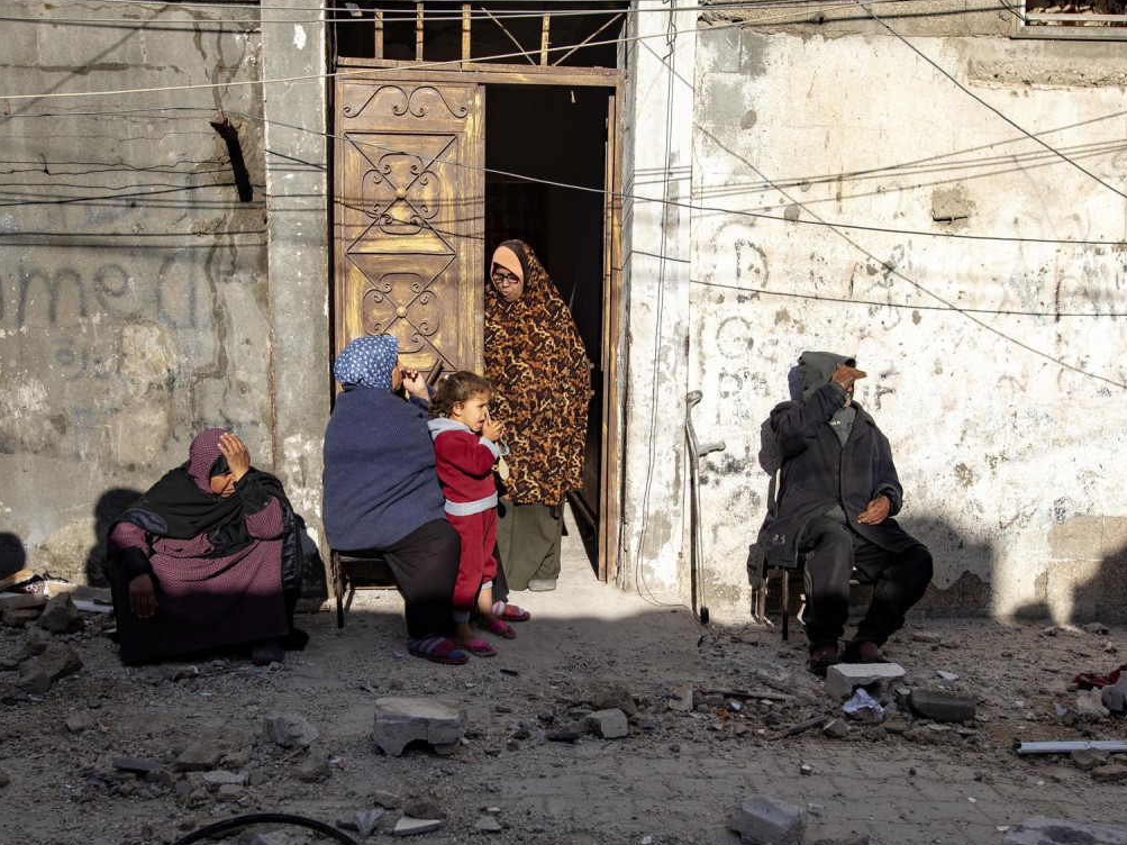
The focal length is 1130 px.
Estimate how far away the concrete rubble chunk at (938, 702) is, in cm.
465.2
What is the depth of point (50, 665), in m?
4.840
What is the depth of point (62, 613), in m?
5.422
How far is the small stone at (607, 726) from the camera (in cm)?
439.1
